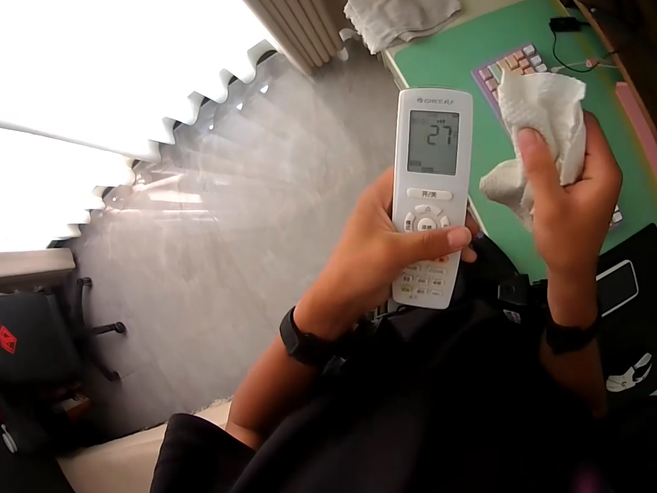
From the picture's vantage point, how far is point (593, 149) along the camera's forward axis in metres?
0.170

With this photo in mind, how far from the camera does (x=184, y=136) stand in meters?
1.688

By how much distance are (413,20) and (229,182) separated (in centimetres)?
122.1

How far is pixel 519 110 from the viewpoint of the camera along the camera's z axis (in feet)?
0.606

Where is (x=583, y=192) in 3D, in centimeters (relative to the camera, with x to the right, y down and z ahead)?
(16.0, -3.2, 17.7)

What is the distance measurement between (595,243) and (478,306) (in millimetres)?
171

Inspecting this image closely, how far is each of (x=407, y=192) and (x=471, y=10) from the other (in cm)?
60.6

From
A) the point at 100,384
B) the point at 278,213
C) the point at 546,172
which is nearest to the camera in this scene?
the point at 546,172

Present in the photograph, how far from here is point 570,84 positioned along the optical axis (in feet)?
0.524

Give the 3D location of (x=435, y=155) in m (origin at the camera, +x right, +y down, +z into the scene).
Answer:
(0.074, -0.063, 0.229)

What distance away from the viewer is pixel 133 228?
178.0cm

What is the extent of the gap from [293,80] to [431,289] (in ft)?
5.178

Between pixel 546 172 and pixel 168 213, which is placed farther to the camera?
pixel 168 213

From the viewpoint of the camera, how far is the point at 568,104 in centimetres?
16.7

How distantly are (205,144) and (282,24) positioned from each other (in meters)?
0.843

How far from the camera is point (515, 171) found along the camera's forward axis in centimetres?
22.4

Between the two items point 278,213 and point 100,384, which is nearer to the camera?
point 278,213

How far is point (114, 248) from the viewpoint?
1811 millimetres

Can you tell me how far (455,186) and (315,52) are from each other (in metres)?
1.236

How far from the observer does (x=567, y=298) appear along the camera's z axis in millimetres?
219

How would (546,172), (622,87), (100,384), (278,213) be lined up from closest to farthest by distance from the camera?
(546,172) → (622,87) → (278,213) → (100,384)

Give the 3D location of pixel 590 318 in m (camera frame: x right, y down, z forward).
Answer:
(0.209, 0.063, 0.221)
